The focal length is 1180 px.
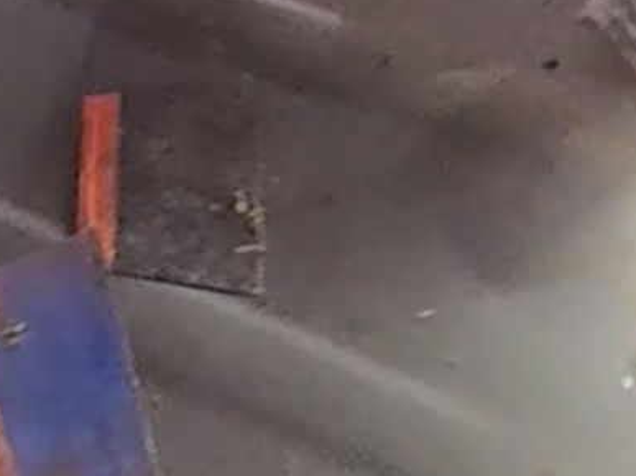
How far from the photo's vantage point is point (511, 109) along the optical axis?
2.326ft

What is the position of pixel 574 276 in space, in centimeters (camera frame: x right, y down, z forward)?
(13.6, 2.0, 65.7)

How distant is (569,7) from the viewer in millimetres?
749

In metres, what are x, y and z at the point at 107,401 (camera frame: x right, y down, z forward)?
(-0.103, 0.080, 0.574)

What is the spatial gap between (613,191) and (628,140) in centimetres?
3.8

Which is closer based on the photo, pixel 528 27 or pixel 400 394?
pixel 400 394

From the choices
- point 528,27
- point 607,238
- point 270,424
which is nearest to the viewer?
point 270,424

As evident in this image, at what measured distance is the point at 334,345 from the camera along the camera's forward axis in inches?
24.94

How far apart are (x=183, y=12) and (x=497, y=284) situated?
9.85 inches

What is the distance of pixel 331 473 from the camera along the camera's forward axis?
60.3 cm

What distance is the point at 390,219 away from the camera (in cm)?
66.8

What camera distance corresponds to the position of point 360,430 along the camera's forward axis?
613 mm

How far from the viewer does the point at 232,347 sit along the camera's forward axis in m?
0.618

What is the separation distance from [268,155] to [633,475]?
0.256 m

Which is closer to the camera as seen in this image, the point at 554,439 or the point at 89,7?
the point at 554,439

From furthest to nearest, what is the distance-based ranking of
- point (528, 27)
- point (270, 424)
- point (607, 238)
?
point (528, 27) → point (607, 238) → point (270, 424)

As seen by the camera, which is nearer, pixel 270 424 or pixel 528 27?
pixel 270 424

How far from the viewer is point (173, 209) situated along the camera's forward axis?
67.1cm

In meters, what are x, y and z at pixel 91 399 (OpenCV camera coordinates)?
(-0.111, 0.079, 0.572)

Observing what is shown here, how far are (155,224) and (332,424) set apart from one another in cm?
15.3

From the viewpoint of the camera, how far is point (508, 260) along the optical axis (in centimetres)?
65.9

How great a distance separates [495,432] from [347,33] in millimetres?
253

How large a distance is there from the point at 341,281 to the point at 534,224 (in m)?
0.113
